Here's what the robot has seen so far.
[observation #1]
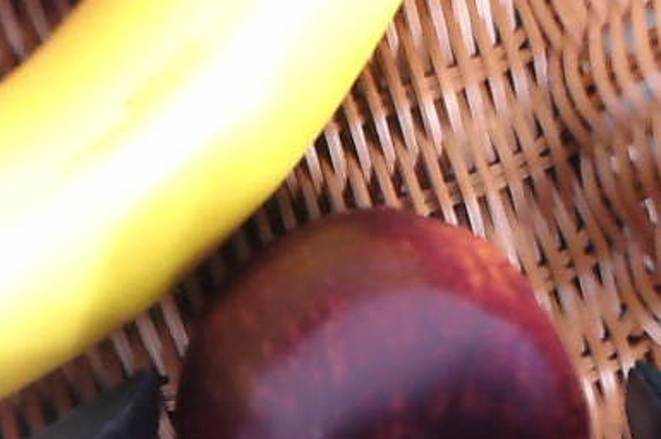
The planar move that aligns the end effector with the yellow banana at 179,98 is 1.3 in to the left and 1.8 in up.
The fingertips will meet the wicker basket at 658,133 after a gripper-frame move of 1.9 in to the right, 1.3 in up and 1.4 in forward.
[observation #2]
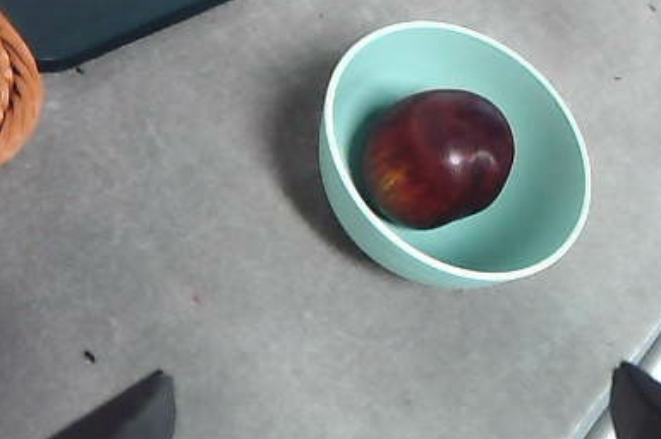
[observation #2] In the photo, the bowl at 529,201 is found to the right of the gripper.
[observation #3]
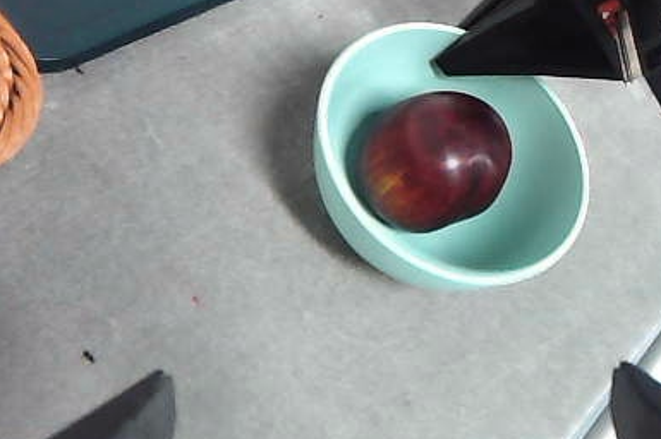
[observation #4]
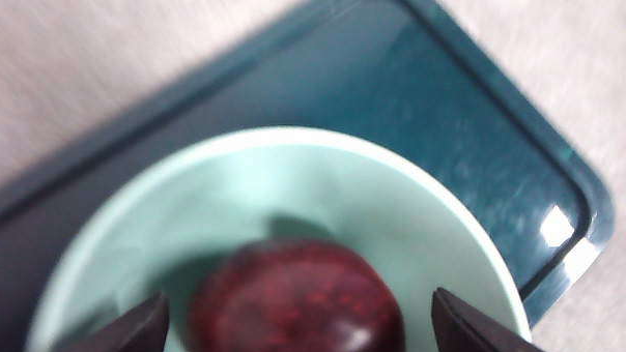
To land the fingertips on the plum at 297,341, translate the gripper 0.1 in to the left, 0.1 in down and 0.5 in back.
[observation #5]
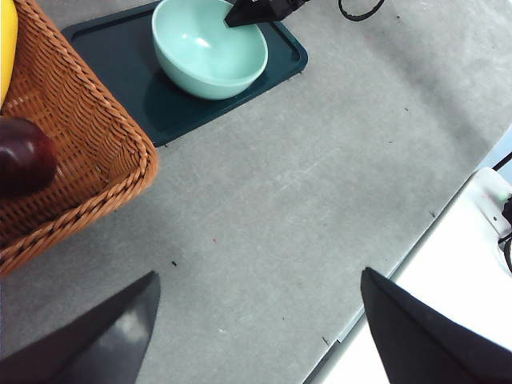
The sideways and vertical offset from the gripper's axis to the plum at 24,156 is 6.6 in to the left and 0.2 in up.
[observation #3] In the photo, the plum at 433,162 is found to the right of the gripper.
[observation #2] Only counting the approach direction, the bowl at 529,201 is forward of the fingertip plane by 8.9 in.
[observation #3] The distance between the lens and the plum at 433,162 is 12.3 in.
